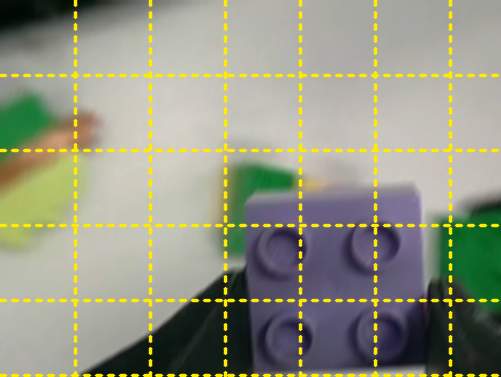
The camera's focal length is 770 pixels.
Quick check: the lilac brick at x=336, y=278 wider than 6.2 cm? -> no
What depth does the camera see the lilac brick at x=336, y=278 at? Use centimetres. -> 14.2 cm
